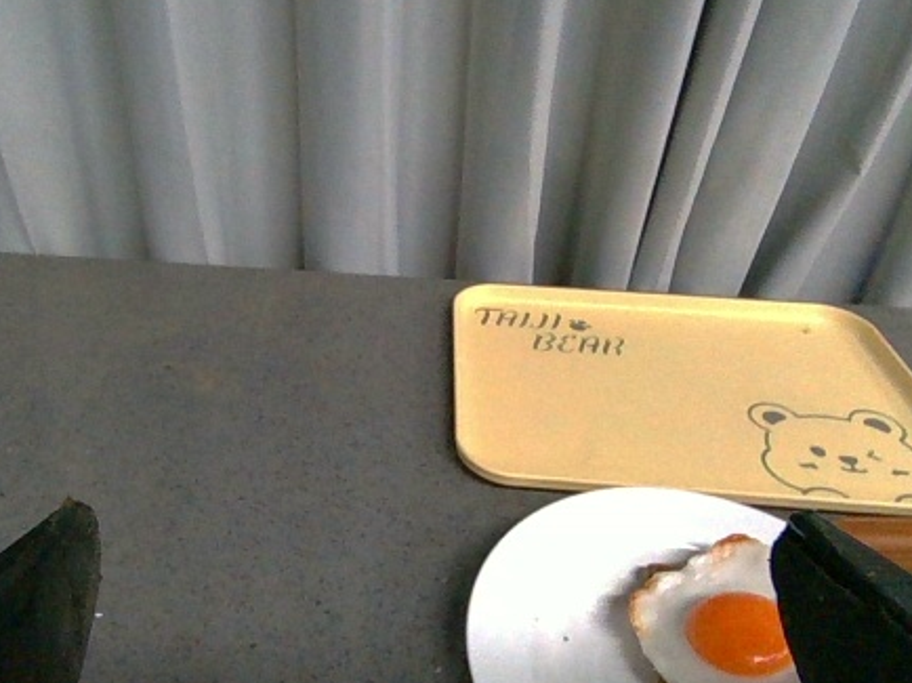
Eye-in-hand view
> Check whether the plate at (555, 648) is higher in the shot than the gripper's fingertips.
No.
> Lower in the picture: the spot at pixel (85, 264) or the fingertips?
The fingertips are lower in the picture.
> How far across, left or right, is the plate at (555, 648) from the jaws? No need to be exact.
Approximately 3 inches right.
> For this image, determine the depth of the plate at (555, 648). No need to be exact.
About 15 inches from the camera.
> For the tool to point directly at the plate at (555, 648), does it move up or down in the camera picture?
Looks like down.
